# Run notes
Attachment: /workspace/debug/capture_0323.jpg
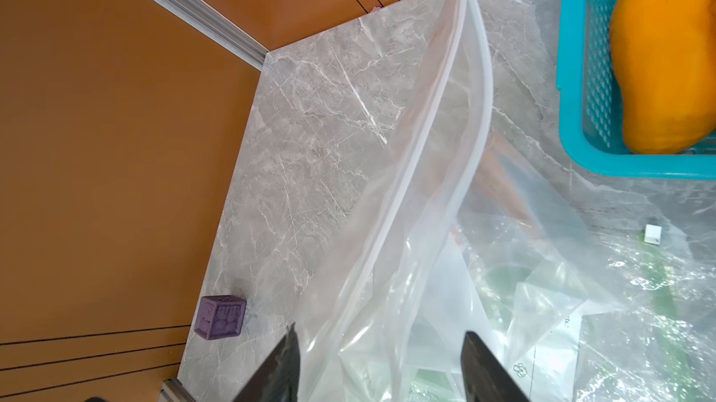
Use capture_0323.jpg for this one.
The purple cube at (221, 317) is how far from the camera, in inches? 19.0
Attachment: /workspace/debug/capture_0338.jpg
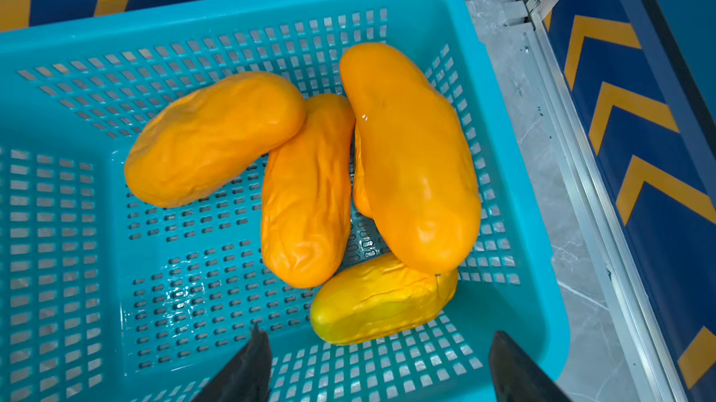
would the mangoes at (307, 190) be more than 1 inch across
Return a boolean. true
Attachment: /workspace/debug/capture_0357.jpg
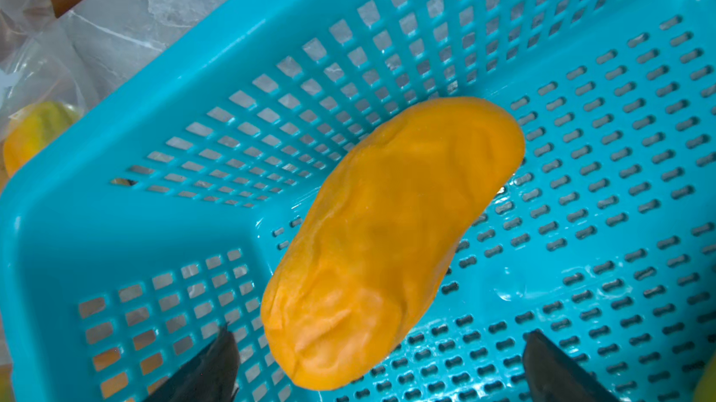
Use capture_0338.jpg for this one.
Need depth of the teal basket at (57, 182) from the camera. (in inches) 8.6
